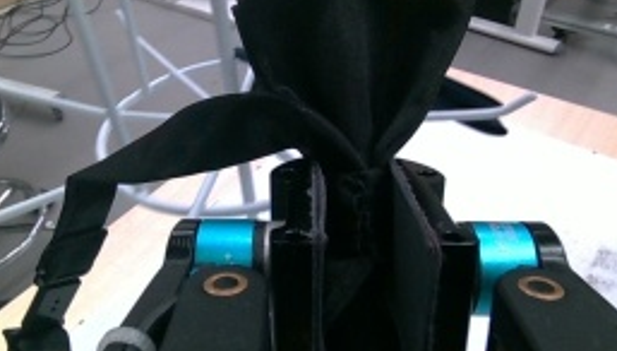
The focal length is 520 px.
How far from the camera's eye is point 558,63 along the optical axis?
74.09 inches

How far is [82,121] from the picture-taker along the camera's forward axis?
1.676 meters

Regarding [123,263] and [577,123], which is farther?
[577,123]

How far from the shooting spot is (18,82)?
172.6 cm

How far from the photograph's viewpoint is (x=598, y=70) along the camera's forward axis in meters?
1.839

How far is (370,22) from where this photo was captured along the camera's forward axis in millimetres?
86

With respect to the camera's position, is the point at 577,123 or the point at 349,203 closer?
the point at 349,203

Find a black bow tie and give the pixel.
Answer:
(351, 44)

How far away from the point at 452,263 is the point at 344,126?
0.093ft

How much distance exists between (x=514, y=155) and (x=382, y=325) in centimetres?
45.3

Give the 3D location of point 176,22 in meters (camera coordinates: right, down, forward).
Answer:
(-0.556, -0.641, 2.187)

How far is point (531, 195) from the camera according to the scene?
1.501 ft

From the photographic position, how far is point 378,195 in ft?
0.289

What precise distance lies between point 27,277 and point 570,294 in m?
1.350

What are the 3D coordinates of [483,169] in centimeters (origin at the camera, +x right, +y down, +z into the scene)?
(16.2, -0.6, 48.3)

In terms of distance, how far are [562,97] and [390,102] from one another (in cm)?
185.2

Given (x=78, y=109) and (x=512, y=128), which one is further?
(x=78, y=109)

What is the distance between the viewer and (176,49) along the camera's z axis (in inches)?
79.65
